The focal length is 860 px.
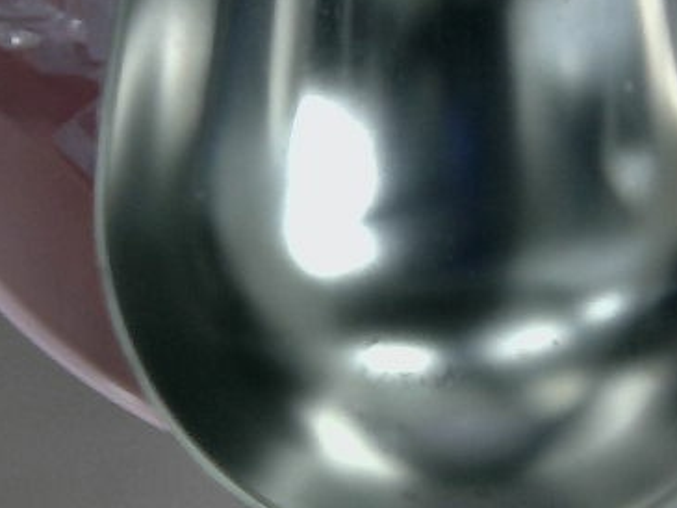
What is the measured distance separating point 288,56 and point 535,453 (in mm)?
66

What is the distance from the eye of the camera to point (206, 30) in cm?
12.4

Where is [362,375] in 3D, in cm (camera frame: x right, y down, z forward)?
(0.3, 1.7, 12.0)

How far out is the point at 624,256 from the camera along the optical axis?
11.9 cm

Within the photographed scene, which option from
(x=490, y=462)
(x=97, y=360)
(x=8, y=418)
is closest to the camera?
(x=490, y=462)

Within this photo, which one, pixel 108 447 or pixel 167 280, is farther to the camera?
pixel 108 447

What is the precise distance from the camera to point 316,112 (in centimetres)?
12.5

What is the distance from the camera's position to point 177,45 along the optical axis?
123 mm

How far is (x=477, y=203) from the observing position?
123mm

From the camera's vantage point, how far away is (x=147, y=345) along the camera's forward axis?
0.116m

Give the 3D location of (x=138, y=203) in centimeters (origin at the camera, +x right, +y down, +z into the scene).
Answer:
(-2.7, -0.7, 11.8)

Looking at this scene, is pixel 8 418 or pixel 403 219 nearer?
pixel 403 219

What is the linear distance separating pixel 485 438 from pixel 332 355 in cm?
2.4

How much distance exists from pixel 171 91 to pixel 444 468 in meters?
0.064

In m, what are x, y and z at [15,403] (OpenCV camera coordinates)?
(-0.092, 0.043, 0.249)

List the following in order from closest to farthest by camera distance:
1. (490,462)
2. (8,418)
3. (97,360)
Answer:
1. (490,462)
2. (97,360)
3. (8,418)

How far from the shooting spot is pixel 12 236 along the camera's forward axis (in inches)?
5.89

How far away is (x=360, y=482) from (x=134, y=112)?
0.059 meters

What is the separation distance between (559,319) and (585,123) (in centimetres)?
2.9

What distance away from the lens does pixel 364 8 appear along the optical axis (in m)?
0.125

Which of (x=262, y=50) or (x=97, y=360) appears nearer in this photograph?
(x=262, y=50)

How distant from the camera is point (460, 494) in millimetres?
112
